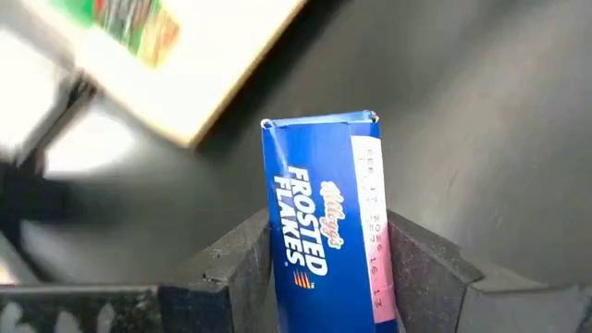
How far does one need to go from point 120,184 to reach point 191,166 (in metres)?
0.089

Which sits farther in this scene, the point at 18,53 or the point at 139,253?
the point at 18,53

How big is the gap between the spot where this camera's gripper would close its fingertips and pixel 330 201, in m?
0.025

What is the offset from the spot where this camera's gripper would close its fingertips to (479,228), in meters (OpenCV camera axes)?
(0.158, 0.036, 0.167)

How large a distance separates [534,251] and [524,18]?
9.65 inches

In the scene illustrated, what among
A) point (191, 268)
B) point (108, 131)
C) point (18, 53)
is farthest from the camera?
point (18, 53)

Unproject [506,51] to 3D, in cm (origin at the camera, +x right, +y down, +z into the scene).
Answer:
(22.1, -12.5, 31.5)

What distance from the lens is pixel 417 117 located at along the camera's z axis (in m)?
0.311

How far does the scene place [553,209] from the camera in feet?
0.890

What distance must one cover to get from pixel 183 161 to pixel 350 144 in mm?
291

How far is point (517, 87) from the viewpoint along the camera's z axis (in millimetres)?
304

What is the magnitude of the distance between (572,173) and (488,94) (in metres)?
0.104

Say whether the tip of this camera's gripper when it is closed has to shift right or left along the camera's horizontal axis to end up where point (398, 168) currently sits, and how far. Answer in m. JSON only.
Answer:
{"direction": "right", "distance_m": 0.090}

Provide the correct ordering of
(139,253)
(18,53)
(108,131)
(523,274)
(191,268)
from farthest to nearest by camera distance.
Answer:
(18,53)
(108,131)
(139,253)
(523,274)
(191,268)

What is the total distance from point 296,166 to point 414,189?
23.5 cm

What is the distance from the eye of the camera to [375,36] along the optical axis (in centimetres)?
34.2

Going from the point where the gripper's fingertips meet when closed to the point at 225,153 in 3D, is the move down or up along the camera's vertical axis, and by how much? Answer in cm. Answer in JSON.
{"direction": "up", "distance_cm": 3.7}

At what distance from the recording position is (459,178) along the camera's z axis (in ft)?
0.952

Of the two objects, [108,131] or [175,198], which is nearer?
[175,198]

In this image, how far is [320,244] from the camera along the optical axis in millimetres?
86

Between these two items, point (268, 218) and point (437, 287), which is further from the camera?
point (268, 218)

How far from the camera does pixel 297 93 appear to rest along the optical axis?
0.339m

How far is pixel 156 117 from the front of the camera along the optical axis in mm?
306

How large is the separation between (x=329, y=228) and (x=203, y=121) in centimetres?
25.5

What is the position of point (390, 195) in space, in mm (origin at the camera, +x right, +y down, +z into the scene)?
(91, 26, 296)

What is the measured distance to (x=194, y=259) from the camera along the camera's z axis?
2.67 inches

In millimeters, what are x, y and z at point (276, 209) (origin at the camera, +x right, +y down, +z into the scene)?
(-7, 12, 92)
